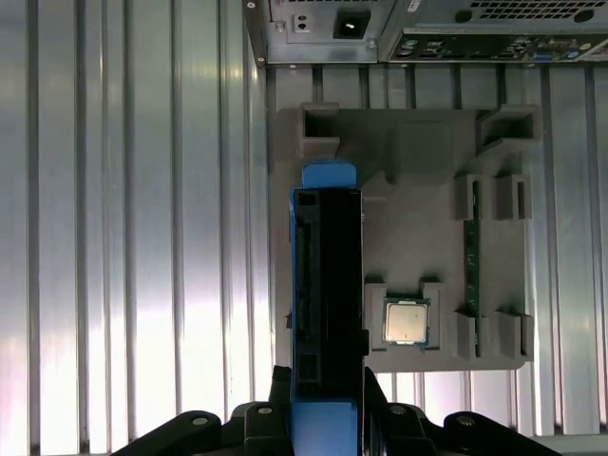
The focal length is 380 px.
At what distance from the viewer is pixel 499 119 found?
29.2 centimetres

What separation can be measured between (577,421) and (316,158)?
31.6 cm

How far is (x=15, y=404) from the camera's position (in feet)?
1.002

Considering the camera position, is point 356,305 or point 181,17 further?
point 181,17

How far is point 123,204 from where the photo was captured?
0.310 metres

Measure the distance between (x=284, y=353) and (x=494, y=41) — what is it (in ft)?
0.951

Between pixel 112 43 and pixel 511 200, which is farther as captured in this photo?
pixel 112 43

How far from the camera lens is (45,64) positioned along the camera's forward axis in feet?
1.016

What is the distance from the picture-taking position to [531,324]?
0.292m

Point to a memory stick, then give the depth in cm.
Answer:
[473,246], 29.6 cm

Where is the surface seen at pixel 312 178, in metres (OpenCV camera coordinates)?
(0.003, -0.019, 0.129)

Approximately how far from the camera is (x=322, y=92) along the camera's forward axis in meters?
0.317

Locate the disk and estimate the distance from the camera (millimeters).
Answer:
(328,284), 126 millimeters

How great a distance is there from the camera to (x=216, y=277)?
312 millimetres

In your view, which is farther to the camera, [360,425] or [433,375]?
[433,375]

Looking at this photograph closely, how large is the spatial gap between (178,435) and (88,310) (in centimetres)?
25.9

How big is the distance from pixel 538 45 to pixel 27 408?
1.633 ft

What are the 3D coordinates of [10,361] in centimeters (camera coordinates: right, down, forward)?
(-24.1, 10.6, 30.6)

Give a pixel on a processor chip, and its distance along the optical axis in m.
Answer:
(406,320), 0.295 m

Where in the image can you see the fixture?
[418, 190]

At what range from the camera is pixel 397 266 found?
1.012 ft
